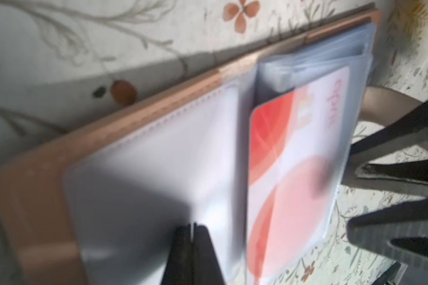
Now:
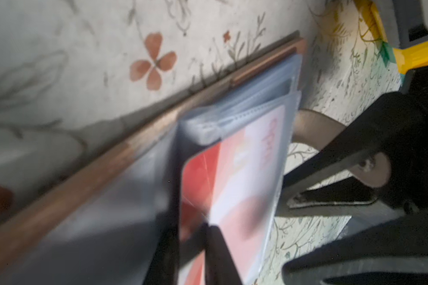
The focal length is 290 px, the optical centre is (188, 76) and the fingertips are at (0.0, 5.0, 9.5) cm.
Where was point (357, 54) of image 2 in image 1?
out of view
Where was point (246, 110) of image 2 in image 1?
[320, 62]
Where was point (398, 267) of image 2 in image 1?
out of view
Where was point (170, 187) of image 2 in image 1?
[246, 125]
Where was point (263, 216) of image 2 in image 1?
[329, 180]
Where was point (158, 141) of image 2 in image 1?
[241, 76]
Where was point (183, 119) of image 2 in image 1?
[262, 62]
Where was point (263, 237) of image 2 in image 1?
[329, 202]
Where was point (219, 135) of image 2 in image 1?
[293, 83]
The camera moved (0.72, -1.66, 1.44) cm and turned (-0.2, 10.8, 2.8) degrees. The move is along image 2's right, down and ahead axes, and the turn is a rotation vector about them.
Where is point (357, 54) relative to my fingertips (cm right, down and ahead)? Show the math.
Same point in image 1: out of view, so can't triangulate
Depth ≈ 24.0 cm
Right of the camera = (x − centre x) × depth / focal length = (357 − 188) × 24.0 / 290 = 14.0 cm
Down from the camera = (y − centre y) × depth / focal length = (54 − 76) × 24.0 / 290 = -1.8 cm
Offset = (right, down, depth) − fingertips = (14.0, -1.8, 24.0) − (0.0, 5.0, 9.5) = (14.0, -6.8, 14.5) cm
If I closed now, would that point be between the fingertips? no
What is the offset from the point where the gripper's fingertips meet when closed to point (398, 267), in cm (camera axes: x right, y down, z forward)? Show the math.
Same point in image 1: out of view, so can't triangulate
Depth ≈ 9.4 cm
Right of the camera ≈ 6.8 cm
Down from the camera ≈ 5.8 cm
Offset = (right, down, depth) − fingertips = (6.8, 5.8, 9.4) − (0.0, 5.0, 9.5) = (6.8, 0.8, -0.1) cm
If I closed now, would that point be between the fingertips? no
